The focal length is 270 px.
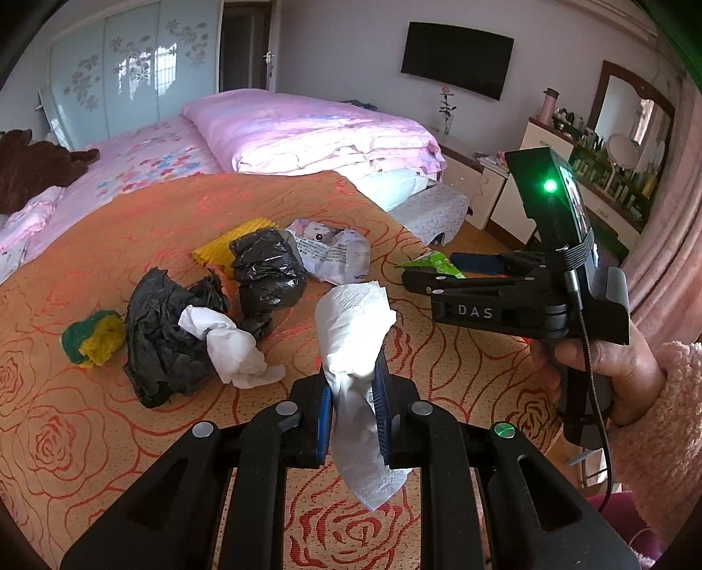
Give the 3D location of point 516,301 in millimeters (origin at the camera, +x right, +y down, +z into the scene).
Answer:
(84, 5, 118)

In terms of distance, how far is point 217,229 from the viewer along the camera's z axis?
9.98 inches

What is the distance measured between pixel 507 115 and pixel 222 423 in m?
2.046

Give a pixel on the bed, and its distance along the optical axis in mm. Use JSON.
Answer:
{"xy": [307, 132], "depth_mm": 640}

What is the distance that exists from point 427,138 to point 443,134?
3.338 ft

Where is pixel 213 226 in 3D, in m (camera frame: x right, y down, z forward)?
(-0.146, -0.070, 0.258)

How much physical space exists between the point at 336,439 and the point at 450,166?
172.9cm

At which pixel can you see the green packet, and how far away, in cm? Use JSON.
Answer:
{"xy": [432, 263], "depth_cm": 23.2}

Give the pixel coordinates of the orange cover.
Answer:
[132, 439]

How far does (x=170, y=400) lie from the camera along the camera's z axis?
0.132m

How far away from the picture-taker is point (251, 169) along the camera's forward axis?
56.6 centimetres

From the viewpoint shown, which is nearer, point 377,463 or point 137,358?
point 377,463

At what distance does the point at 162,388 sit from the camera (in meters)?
0.120

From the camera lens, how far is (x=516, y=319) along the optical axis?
12.1 centimetres

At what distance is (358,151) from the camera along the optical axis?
734 mm

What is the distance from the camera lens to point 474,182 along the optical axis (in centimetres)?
139.8

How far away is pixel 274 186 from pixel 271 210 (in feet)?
0.218

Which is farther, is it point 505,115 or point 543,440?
point 505,115

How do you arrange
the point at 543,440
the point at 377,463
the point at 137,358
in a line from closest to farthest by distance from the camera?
the point at 377,463
the point at 137,358
the point at 543,440

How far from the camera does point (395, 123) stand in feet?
2.714

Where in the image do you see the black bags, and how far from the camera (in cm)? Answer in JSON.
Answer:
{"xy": [263, 272], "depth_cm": 16.4}
